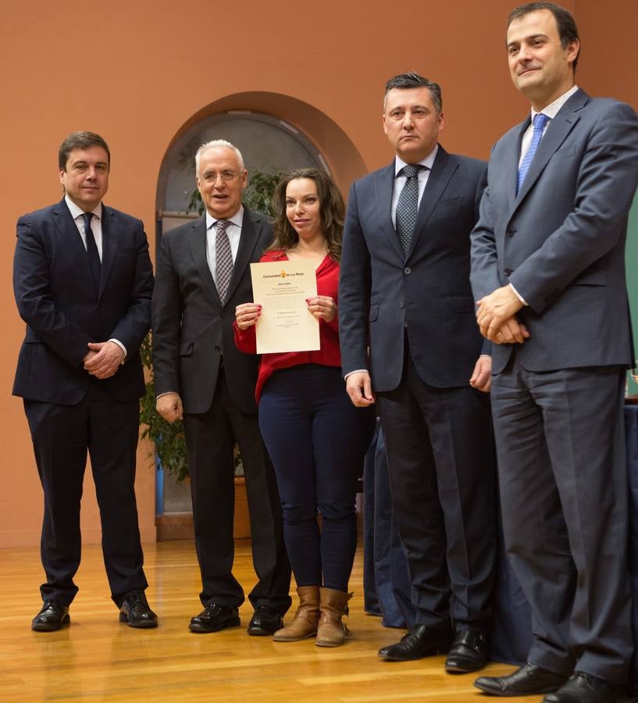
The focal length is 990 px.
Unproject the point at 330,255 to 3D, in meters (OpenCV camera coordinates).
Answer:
(0.04, -0.31, 3.19)

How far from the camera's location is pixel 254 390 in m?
3.26

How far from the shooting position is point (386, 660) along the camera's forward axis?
278 centimetres

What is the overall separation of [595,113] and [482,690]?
140cm

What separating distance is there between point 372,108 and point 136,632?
4.34 m

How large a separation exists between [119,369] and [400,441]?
1.15 meters

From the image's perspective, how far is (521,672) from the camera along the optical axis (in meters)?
2.36

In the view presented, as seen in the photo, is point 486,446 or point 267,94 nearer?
point 486,446

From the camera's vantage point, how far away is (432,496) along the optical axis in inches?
111

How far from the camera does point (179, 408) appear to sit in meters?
3.32

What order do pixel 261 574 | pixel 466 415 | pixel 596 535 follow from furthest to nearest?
pixel 261 574, pixel 466 415, pixel 596 535

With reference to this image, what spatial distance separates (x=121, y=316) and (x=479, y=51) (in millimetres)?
4297

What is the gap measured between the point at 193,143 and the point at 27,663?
14.4 ft

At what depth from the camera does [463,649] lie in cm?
262

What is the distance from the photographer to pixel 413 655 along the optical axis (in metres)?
2.77

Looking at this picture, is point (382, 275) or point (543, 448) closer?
point (543, 448)

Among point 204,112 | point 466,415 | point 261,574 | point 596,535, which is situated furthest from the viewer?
point 204,112

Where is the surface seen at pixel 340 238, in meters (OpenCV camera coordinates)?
(0.07, -0.37, 3.21)

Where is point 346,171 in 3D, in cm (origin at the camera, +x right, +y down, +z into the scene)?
(19, -124, 684)

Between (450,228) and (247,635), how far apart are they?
146 centimetres

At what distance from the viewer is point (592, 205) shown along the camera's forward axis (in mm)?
2244

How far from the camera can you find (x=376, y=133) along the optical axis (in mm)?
6641

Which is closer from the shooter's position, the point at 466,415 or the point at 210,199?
the point at 466,415
